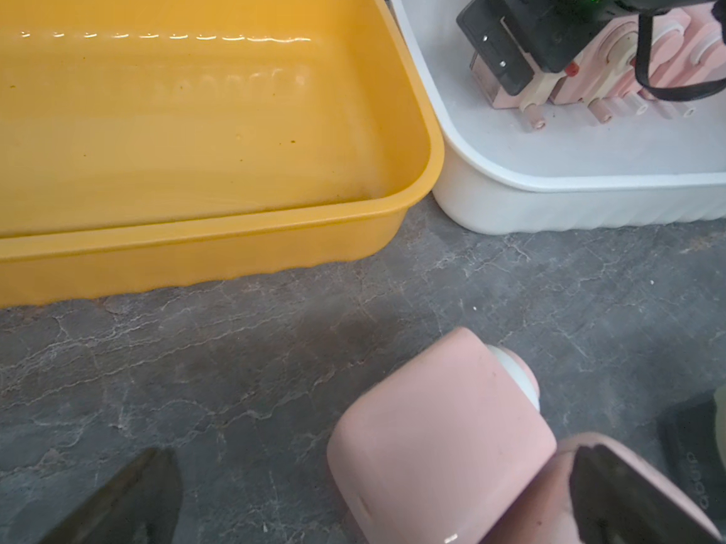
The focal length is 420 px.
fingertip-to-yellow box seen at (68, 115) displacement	Left 21cm, up 2cm and forward 22cm
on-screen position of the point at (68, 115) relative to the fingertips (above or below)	Above
